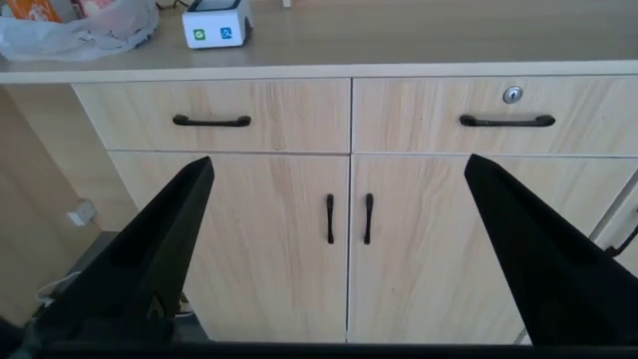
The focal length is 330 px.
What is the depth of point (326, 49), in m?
0.490
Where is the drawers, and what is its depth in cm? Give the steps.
Location: (212, 114)
Edge pixels: (89, 116), (347, 116)
Span in the image = 347 - 89 = 258 px
True span ≈ 39.7 cm
Distance = focal length · true span / span in the image = 330 · 39.7 / 258 = 50.8 cm
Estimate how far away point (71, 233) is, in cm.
136.0
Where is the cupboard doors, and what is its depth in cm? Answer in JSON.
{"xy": [419, 239], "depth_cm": 63.3}
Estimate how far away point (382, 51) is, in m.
0.473
